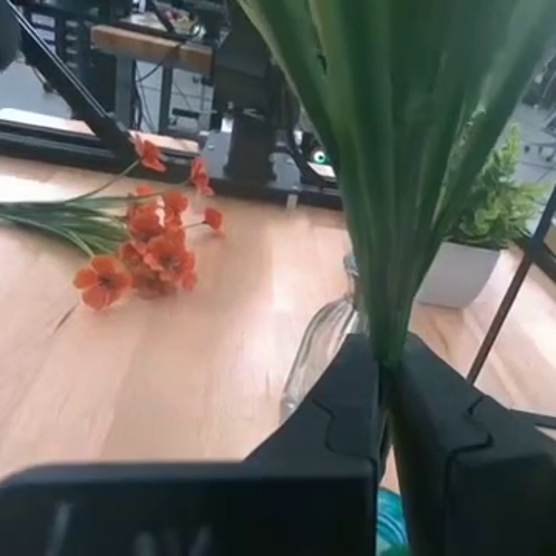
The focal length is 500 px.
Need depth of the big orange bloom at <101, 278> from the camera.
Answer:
roughly 35.0 cm
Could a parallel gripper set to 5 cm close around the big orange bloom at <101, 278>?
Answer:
yes
